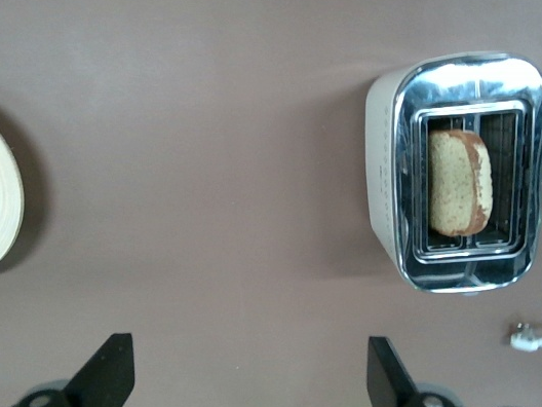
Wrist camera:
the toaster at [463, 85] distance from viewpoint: 14.7 in.
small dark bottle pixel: Not in this picture.
